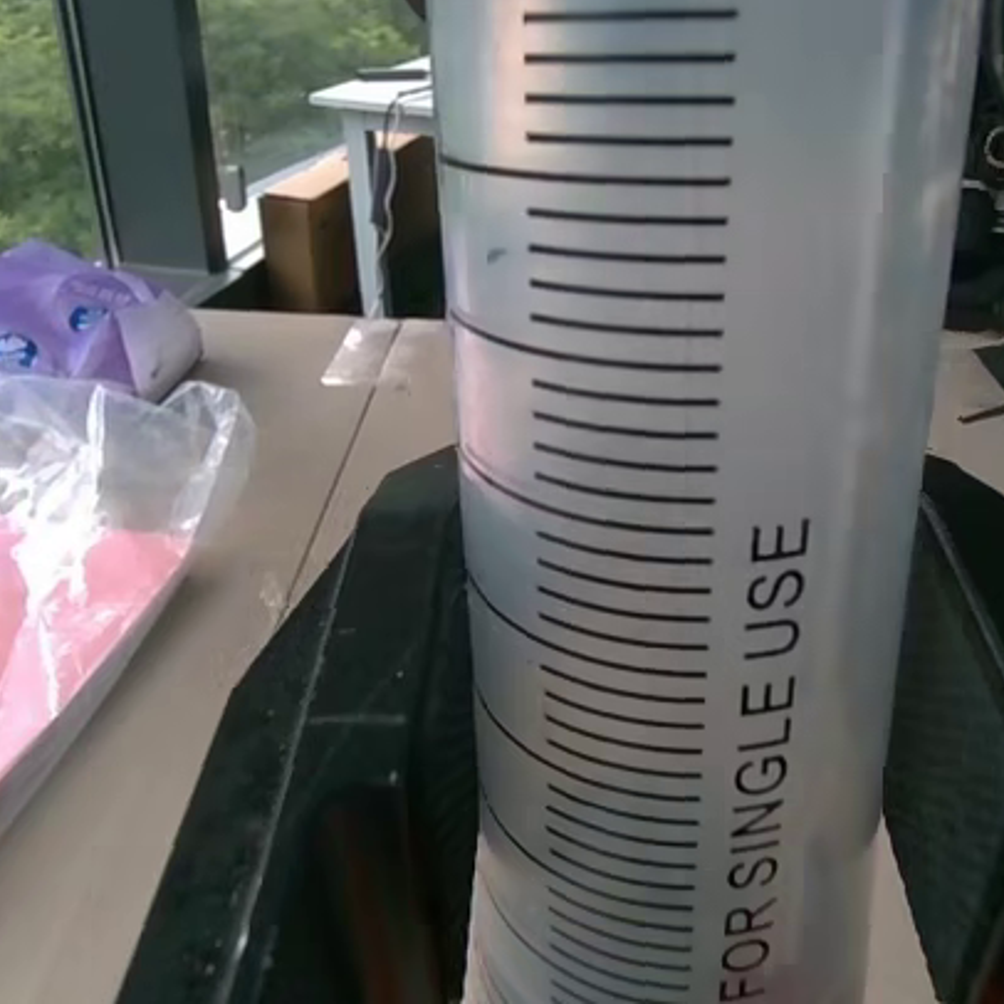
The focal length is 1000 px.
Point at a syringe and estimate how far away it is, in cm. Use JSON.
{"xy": [706, 21], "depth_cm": 5.4}
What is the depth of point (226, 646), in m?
0.351
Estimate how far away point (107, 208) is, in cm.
103.6
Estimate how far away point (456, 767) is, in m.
0.068
